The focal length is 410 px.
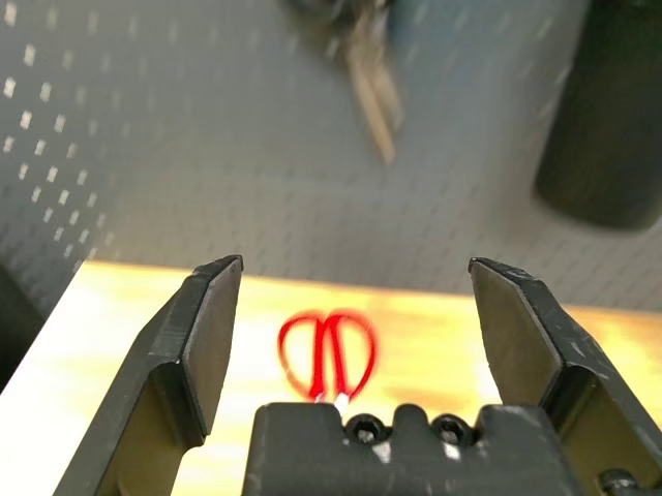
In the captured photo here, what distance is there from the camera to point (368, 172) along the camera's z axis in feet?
0.989

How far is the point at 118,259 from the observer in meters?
0.382

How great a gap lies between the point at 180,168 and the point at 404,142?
0.548ft

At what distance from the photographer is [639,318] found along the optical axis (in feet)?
1.337

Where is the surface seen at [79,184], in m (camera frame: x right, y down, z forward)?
(-0.198, -0.050, 0.322)

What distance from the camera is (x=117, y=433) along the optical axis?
2.47 inches

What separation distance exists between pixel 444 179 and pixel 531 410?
254 mm

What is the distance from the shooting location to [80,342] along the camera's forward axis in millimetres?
350

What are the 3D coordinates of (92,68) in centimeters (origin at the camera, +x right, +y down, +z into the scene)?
(-14.8, -11.2, 25.5)

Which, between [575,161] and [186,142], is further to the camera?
[186,142]

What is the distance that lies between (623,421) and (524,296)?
3.4 centimetres

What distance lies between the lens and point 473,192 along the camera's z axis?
311 millimetres

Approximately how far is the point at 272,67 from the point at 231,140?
0.061m

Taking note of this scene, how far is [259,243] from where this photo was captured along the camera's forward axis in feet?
1.176

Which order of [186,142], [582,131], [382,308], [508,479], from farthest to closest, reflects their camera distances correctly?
[382,308] > [186,142] > [582,131] > [508,479]

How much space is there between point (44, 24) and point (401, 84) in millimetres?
215

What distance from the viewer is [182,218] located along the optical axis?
0.342 meters

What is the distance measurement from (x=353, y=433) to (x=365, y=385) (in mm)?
298

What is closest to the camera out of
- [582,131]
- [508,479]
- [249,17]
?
[508,479]

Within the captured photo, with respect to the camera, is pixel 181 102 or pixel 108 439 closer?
pixel 108 439

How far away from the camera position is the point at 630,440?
0.067m

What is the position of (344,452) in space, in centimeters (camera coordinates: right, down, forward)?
(0.2, 3.1, 6.1)
